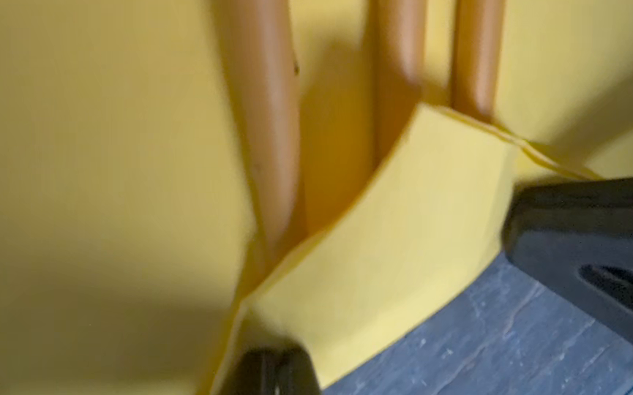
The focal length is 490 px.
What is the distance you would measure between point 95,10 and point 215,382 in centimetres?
6.4

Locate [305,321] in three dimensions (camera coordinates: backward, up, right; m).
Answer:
(-0.096, -0.020, -0.002)

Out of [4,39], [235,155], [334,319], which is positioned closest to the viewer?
[4,39]

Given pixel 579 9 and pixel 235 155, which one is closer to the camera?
pixel 235 155

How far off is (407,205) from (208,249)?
3.7 cm

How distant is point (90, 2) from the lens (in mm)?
55

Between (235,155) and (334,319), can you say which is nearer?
(235,155)

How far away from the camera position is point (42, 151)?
6.0cm

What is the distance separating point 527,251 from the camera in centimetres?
12.6

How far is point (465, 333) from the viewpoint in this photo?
148 mm

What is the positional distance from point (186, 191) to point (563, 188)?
91 millimetres

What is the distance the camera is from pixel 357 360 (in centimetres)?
11.4

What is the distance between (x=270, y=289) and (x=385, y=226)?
0.02 meters

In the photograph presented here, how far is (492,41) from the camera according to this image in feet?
0.30

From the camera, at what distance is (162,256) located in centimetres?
7.7

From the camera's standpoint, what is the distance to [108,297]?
0.246 feet

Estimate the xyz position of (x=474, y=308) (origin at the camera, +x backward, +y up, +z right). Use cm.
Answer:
(-14.5, -2.6, 4.2)

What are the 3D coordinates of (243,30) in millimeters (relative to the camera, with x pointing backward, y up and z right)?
(-65, 22, -10)

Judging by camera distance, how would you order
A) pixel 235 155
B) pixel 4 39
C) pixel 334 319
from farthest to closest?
1. pixel 334 319
2. pixel 235 155
3. pixel 4 39

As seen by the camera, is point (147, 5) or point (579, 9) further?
point (579, 9)

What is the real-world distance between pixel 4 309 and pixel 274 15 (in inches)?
2.08

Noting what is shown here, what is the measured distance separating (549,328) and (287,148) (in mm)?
137

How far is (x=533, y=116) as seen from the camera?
11.6cm
